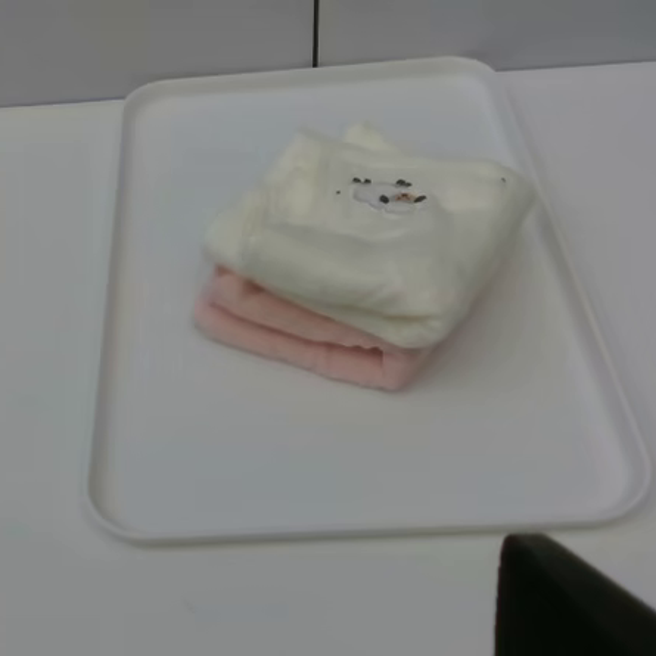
Prompt: Operator check: the pink towel at (291,332) left or right of TCP?
A. left
B. right
Response: B

Prompt: The cream-white towel at (372,227) left of the gripper?
A. No
B. Yes
Response: A

Prompt: For alignment with the tray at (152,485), is a rightward move of the end effector required?
A. Yes
B. No
Response: B

Prompt: Is the gripper going to be short of the cream-white towel at (372,227) even after moving 6 inches in the direction it points?
A. Yes
B. No
Response: A

